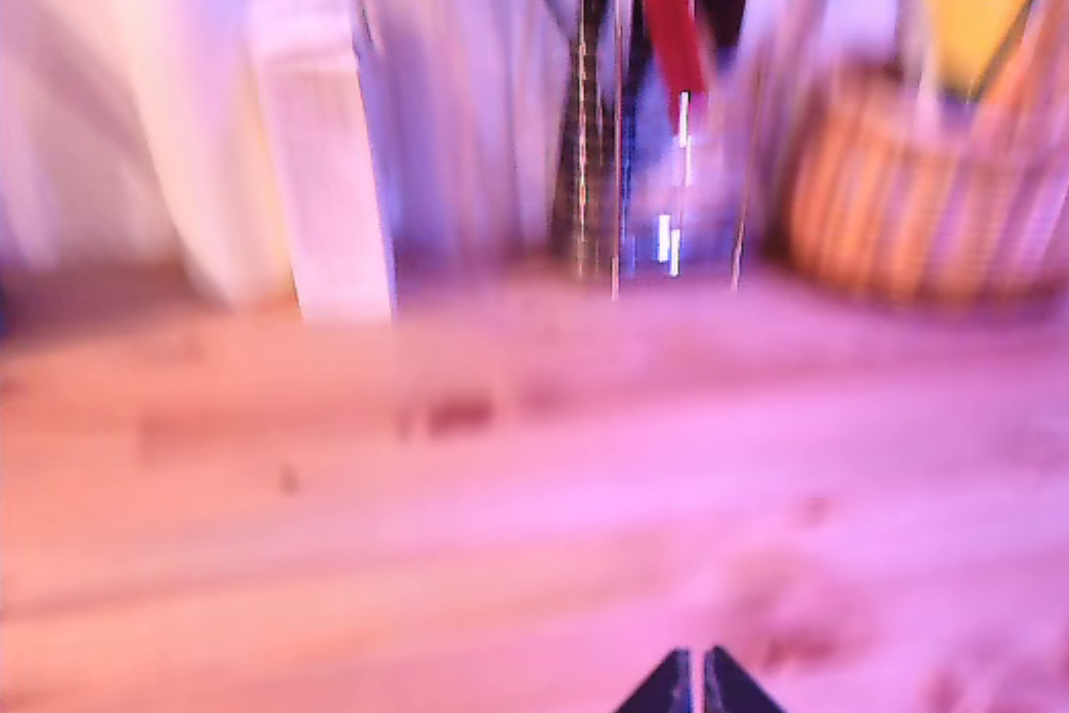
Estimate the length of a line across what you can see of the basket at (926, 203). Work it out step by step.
True span ~ 12.0 cm
Edges: (955, 307), (972, 107)
Apparent span = sqrt((972 - 955)**2 + (307 - 107)**2) = 201 px
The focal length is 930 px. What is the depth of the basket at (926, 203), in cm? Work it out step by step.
Distance = focal length * true span / apparent span = 930 * 12.0 / 201 = 55.5 cm
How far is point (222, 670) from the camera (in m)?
0.348
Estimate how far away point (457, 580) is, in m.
0.388
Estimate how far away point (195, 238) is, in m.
0.517
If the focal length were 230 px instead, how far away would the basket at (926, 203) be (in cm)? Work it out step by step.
Distance = focal length * true span / apparent span = 230 * 12.0 / 201 = 13.7 cm
